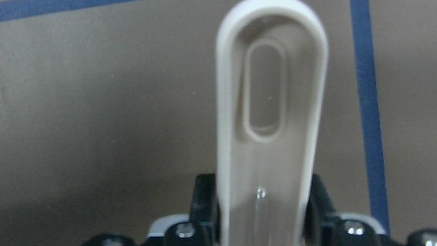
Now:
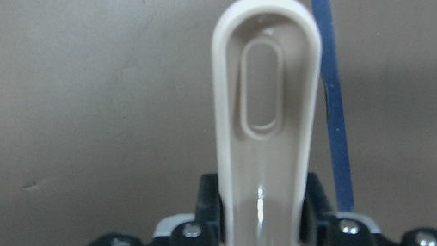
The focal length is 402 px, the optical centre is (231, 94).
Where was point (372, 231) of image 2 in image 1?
on the gripper
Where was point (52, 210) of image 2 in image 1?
out of view
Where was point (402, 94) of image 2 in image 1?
[15, 220]
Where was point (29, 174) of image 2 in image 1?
out of view
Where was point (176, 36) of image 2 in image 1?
out of view
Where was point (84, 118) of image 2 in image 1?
out of view
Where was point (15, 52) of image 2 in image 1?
out of view
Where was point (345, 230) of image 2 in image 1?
on the gripper
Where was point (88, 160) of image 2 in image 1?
out of view
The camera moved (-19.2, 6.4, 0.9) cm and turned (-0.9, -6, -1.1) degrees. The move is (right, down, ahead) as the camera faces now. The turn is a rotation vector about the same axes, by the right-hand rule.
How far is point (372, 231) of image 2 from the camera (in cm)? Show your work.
In image 1: it moves with the camera, so can't triangulate
Estimated depth ≈ 10.8 cm
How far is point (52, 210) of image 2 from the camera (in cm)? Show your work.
In image 1: out of view, so can't triangulate
Estimated depth ≈ 25.7 cm
